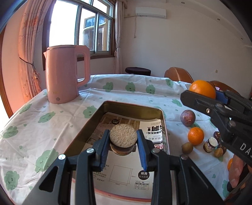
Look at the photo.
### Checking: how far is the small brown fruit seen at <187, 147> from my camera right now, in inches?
6.0 inches

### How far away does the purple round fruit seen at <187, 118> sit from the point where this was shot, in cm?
22.0 centimeters

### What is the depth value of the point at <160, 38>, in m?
1.832 meters

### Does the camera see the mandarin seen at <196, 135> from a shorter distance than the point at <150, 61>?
Yes

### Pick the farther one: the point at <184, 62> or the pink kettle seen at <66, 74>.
The point at <184, 62>

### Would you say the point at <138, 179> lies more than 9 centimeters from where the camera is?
Yes

